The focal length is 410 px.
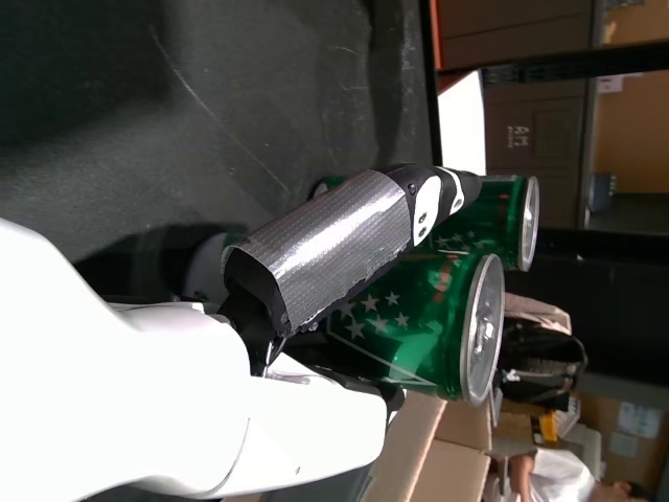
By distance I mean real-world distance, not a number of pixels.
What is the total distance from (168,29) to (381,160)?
205 mm

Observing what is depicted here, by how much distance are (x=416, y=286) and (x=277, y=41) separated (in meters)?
0.172

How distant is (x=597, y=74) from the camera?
55.3cm

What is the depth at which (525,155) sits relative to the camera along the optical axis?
229.6 centimetres

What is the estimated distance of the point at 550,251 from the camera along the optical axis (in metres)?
0.679

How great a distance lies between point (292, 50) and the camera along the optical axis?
0.241 meters

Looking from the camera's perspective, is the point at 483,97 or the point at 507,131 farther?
the point at 507,131

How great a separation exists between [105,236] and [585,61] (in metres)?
0.633

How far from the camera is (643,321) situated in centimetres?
272.5

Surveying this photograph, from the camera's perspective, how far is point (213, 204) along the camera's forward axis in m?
0.203

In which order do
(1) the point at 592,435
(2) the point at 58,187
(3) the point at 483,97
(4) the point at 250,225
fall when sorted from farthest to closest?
(1) the point at 592,435 → (3) the point at 483,97 → (4) the point at 250,225 → (2) the point at 58,187

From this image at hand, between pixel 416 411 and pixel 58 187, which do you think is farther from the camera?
pixel 416 411

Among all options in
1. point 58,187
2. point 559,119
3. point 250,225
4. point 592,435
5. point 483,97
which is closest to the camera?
point 58,187

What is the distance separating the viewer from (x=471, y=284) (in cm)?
13.2

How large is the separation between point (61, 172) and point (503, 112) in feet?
7.992

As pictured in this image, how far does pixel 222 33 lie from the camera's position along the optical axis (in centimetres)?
19.8

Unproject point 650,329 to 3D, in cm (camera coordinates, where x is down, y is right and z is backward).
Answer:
(51.0, 210.4, -272.8)

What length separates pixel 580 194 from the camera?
226.3 centimetres

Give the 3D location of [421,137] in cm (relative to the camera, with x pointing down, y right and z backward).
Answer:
(-11.9, 8.6, -41.8)

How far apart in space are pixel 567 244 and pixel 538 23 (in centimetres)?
187.0

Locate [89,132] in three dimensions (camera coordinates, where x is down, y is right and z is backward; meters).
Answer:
(-0.045, -0.092, -0.151)

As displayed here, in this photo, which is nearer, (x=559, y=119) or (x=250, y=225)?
(x=250, y=225)

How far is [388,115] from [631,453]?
15.318ft
